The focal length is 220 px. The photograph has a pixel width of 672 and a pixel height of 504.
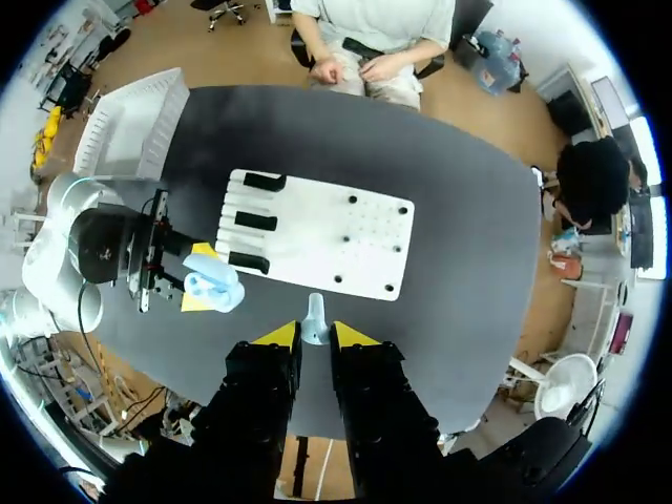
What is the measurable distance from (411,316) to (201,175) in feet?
1.415

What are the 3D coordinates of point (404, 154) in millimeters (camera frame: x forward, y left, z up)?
(337, -136, 152)

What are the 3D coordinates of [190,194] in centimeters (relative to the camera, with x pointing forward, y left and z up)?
(33.4, 23.4, 8.8)

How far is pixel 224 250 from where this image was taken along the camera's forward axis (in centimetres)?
32.6

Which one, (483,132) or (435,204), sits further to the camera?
(483,132)

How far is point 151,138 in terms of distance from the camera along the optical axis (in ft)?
0.886

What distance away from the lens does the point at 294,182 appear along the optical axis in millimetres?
328

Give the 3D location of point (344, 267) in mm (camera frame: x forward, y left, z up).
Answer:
(328, -31, -33)

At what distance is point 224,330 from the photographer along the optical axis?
33.1 cm

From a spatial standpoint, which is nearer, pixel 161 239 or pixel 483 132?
pixel 161 239

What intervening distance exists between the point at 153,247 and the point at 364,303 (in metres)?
0.294

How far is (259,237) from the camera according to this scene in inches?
12.87

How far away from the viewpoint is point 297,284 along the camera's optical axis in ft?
1.075

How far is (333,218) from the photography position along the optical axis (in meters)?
0.328

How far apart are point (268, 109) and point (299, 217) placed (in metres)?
0.213

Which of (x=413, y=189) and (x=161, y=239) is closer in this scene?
(x=161, y=239)

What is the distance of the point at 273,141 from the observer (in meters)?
0.336

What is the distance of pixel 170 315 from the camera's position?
1.084ft

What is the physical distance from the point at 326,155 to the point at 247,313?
28.3cm

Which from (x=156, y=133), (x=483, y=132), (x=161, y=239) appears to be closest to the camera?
(x=161, y=239)

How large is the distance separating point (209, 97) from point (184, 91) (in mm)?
64

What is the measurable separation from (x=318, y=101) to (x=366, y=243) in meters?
0.265

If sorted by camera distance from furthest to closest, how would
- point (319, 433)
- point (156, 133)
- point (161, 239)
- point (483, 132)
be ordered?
point (483, 132), point (319, 433), point (156, 133), point (161, 239)
